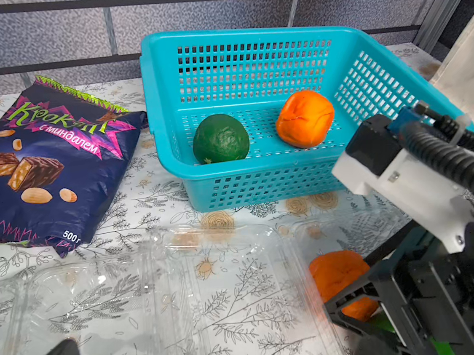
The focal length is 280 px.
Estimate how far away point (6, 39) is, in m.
0.43
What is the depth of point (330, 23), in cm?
61.3
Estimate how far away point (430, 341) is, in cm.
16.8
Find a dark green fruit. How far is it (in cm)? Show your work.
Position in the image: (220, 138)
Edge pixels: (194, 141), (247, 134)
Span in pixels = √((247 - 194)² + (141 - 134)²) = 53 px
Real span ≈ 6.4 cm
Depth = focal length × real span / span in pixels = 280 × 6.4 / 53 = 33.8 cm
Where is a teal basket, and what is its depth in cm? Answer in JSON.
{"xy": [237, 73], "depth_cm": 43.6}
